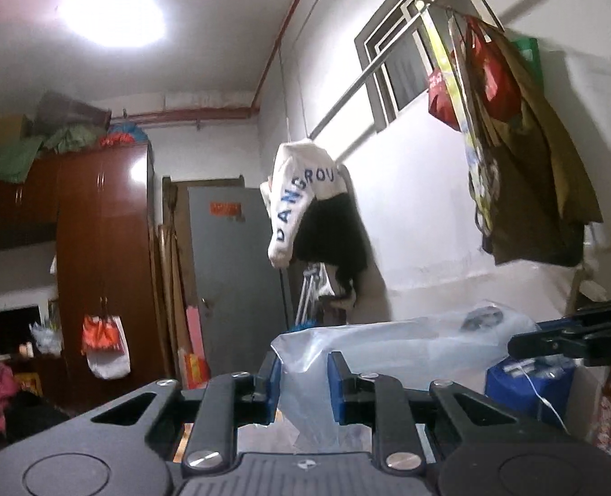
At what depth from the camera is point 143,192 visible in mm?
2310

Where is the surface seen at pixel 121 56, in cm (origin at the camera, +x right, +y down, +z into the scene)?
(-154.2, -169.3, 223.0)

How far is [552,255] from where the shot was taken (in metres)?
0.554

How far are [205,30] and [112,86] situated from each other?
3.643 feet

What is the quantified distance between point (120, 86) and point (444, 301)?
3.234 metres

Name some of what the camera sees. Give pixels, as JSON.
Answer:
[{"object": "clear plastic bag", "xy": [393, 351]}]

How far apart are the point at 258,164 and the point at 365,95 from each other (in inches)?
75.17

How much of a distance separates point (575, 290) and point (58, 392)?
9.398 ft

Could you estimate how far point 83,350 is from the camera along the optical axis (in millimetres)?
1897

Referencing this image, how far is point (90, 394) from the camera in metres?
1.882

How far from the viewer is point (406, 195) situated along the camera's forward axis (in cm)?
125.4

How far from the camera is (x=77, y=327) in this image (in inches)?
77.57

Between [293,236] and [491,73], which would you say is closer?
[491,73]

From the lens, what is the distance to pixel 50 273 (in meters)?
2.303

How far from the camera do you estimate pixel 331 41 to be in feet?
5.567

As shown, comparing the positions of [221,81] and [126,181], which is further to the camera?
[221,81]

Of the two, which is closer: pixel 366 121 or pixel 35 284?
pixel 366 121

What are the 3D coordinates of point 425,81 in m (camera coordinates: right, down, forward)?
(0.469, -0.674, 1.163)
